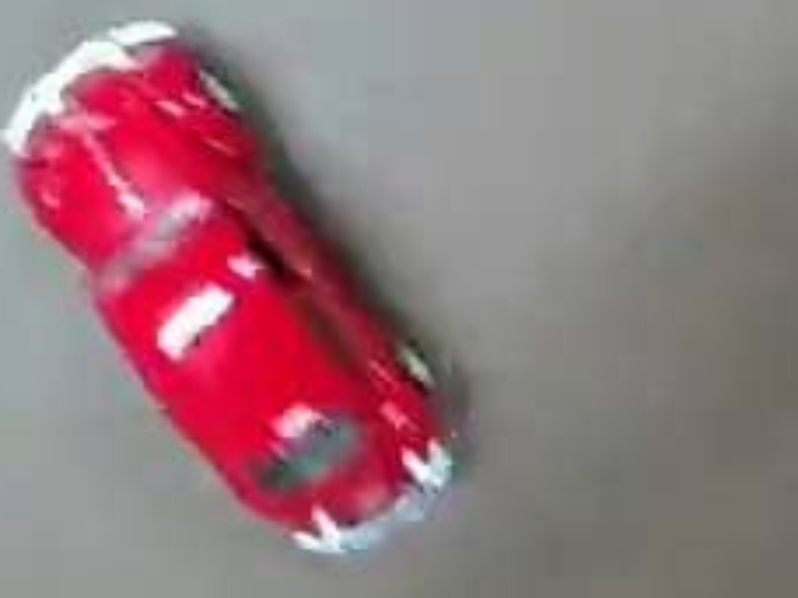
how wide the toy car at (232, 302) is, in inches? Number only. 1.7
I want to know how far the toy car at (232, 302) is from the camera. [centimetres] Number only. 26.1
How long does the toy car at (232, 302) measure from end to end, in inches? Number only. 4.5
